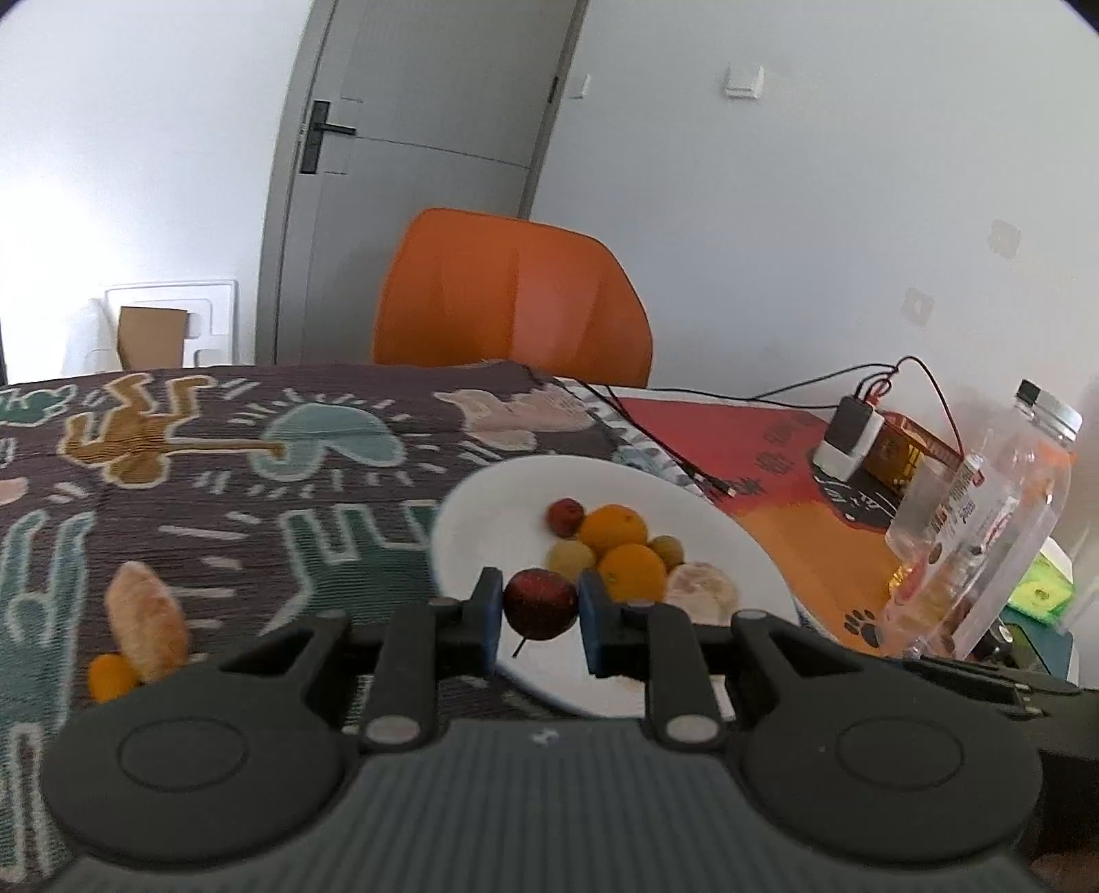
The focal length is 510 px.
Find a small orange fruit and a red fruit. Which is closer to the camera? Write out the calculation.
Small orange fruit: pixel (612, 525), depth ≈ 29.0 cm
Red fruit: pixel (540, 600), depth ≈ 12.8 cm
Depths: 12.8 < 29.0
Closer to the camera: red fruit
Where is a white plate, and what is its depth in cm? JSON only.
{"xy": [490, 522], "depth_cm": 28.3}
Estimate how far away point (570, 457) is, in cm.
34.2
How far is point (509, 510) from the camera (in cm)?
30.0
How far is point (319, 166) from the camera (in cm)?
124.8
